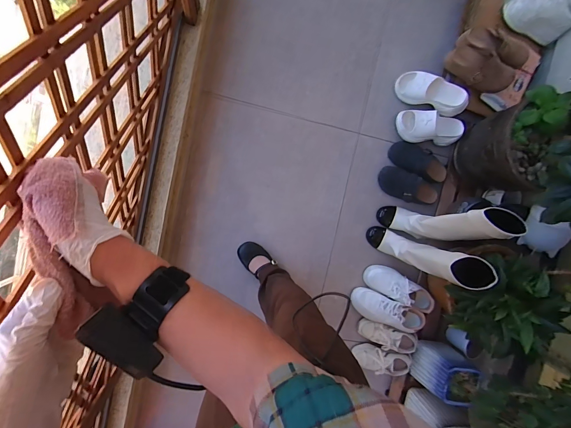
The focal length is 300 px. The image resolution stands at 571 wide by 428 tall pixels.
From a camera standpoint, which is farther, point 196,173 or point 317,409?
point 196,173

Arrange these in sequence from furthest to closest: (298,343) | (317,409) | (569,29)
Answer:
(569,29)
(298,343)
(317,409)

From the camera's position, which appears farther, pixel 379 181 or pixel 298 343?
pixel 379 181

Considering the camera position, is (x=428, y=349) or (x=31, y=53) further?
(x=428, y=349)

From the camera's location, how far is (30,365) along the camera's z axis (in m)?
0.25

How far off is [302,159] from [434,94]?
0.50 meters

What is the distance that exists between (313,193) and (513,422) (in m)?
0.88

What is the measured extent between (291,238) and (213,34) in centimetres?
75.5

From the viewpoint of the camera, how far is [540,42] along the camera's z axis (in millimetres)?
1186

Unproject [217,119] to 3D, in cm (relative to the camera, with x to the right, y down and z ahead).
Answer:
(-24.5, -33.5, 107.5)

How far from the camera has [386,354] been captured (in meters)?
1.16

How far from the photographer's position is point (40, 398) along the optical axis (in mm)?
255

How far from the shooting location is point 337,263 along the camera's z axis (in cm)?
118.7

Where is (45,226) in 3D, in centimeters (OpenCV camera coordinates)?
(-22.1, 1.2, 27.1)

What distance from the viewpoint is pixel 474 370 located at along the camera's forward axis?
1031 mm

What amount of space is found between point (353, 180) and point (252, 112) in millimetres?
450

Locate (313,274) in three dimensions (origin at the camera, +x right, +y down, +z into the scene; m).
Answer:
(0.107, 0.236, 1.179)

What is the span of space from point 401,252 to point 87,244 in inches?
39.59

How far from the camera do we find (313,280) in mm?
1179

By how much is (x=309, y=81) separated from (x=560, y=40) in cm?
90.0

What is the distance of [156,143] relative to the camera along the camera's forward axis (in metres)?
0.85

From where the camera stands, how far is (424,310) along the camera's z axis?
114.0 cm

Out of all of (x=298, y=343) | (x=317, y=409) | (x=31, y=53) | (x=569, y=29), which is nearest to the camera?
(x=317, y=409)
